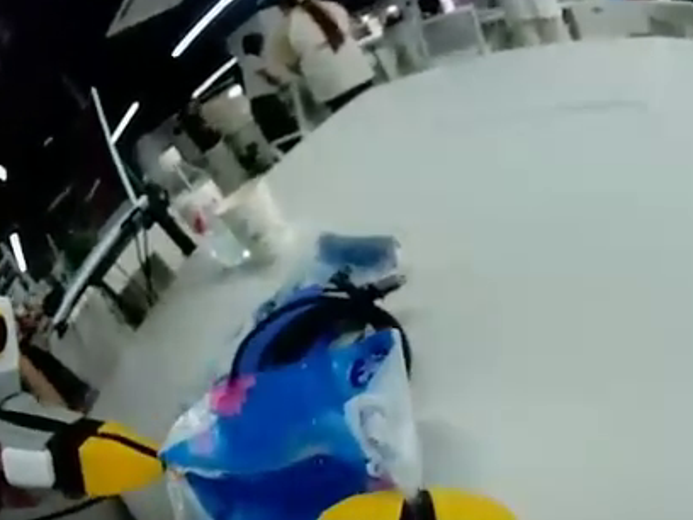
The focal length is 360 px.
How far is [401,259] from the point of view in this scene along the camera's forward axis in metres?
0.280

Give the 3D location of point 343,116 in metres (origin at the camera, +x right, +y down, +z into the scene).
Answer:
(-0.018, -0.386, 0.915)

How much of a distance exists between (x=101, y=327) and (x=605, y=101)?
1.776 meters

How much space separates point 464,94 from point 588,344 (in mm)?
557

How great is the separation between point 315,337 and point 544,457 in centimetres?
16.1

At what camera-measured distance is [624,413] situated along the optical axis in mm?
110

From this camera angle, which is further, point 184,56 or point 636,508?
point 184,56

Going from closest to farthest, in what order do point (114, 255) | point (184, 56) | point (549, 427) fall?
1. point (549, 427)
2. point (114, 255)
3. point (184, 56)

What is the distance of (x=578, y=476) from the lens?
0.338 feet

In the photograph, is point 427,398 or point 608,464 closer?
point 608,464

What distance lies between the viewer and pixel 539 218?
23.4 centimetres

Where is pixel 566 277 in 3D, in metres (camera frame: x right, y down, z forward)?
(0.128, 0.007, 0.183)

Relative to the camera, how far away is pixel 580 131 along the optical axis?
30.2 cm

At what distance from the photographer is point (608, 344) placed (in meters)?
0.138

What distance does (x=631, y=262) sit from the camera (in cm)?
16.4

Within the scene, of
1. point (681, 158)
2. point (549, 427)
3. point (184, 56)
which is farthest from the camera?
point (184, 56)

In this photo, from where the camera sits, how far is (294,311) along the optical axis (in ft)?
0.804

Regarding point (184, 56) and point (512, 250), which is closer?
point (512, 250)

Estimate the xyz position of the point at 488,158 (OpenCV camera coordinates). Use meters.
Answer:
(0.141, -0.108, 0.340)

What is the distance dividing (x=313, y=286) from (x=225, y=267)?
0.776 ft

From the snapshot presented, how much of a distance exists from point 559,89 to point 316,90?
195.3 centimetres

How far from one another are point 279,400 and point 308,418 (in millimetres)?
22

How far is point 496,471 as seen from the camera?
125 millimetres
